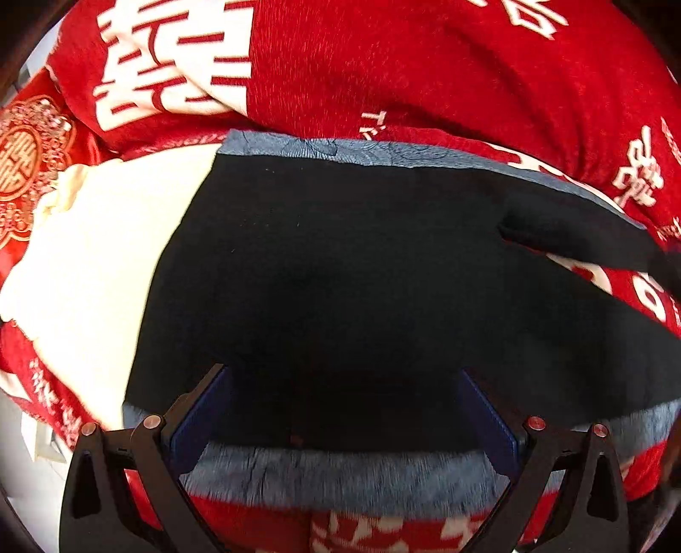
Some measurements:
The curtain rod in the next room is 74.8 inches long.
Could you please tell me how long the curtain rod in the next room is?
74.8 inches
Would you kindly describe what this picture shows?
A two-jawed gripper is held over a black garment laid on blue-grey and cream cloth, with red fabric bearing white characters around it.
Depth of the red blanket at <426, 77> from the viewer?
around 25.0 cm
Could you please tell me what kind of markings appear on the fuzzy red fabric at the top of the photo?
White characters and lettering
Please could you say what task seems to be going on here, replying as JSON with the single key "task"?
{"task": "handling a black garment laid out flat, possibly to fold it"}
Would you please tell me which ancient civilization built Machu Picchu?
Machu Picchu was built by the Inca civilization.
